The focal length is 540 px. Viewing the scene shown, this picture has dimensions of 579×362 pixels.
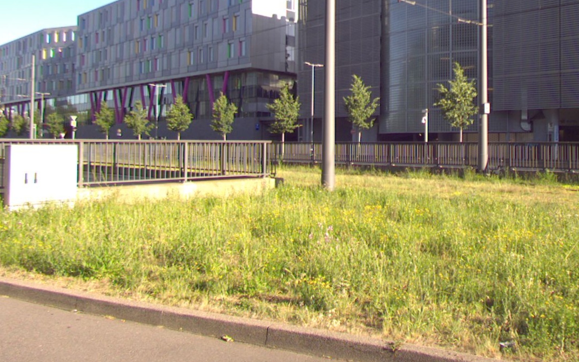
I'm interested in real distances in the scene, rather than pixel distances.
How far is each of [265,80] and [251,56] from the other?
4.81 metres

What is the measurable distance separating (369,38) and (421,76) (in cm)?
909

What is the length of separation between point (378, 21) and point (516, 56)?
16.9m

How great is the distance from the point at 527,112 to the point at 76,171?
1744 inches

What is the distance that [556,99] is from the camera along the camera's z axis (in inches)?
1667

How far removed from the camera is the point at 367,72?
2409 inches

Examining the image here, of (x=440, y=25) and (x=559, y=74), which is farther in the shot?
(x=440, y=25)

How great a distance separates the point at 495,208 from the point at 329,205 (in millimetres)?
3242

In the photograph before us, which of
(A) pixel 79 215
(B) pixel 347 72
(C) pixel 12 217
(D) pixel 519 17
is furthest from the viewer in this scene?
(B) pixel 347 72

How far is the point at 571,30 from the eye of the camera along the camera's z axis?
138 ft

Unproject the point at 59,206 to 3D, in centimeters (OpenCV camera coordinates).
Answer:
(-430, 42, 1099)

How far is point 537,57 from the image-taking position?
142ft

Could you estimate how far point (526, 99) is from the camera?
4438 centimetres

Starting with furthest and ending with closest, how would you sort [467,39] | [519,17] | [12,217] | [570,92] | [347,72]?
[347,72] > [467,39] > [519,17] > [570,92] > [12,217]

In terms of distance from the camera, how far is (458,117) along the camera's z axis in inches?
1520

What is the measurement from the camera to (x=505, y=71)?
45.7 m

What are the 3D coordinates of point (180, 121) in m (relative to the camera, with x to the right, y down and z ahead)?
(-13.07, -7.18, 68.00)

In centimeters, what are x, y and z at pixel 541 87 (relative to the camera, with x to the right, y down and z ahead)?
(2149, -766, 4324)

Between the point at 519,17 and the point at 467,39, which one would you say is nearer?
the point at 519,17

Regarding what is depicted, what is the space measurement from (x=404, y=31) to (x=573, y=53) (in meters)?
17.4

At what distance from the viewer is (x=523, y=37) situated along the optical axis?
46.6 meters

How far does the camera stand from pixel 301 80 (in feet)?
218
